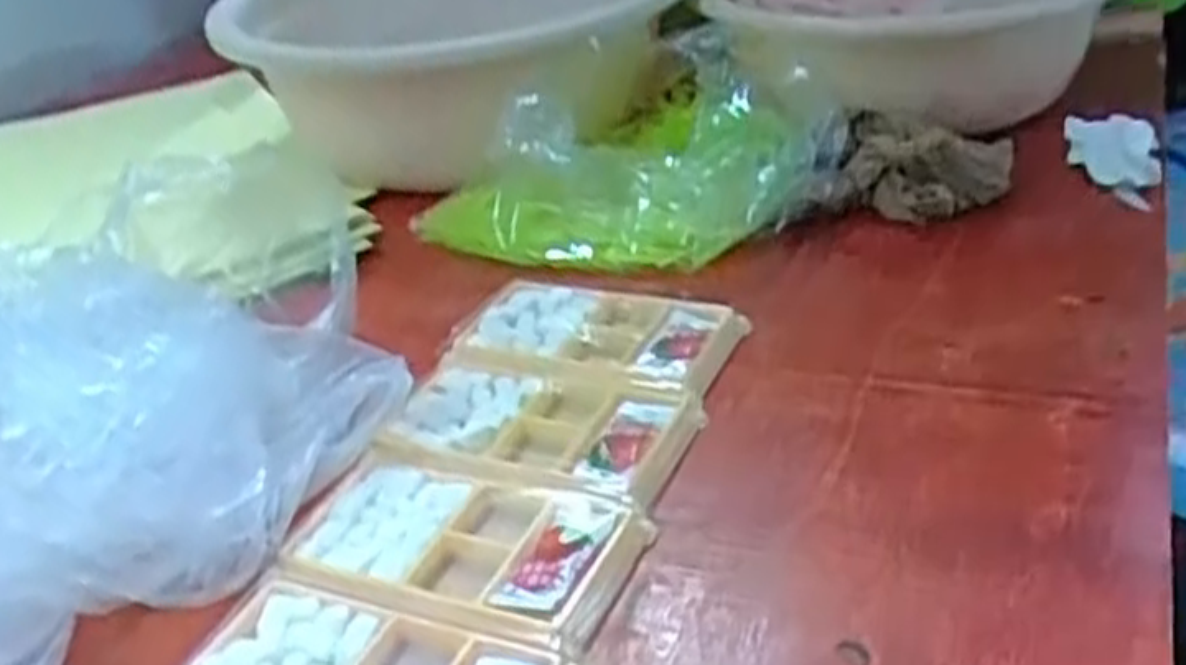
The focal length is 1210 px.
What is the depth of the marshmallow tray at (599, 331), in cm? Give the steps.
Opposite edges: (463, 319), (730, 356)
True size ≈ 13.5 cm
Apparent size = √((730 - 463)² + (356 - 319)²) = 270 px
Depth = focal length × true size / apparent size = 1210 × 13.5 / 270 = 60.5 cm
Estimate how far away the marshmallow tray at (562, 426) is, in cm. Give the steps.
Opposite edges: (399, 413), (683, 454)
True size ≈ 12.8 cm
Apparent size = √((683 - 399)² + (454 - 413)²) = 287 px
Depth = focal length × true size / apparent size = 1210 × 12.8 / 287 = 54.0 cm
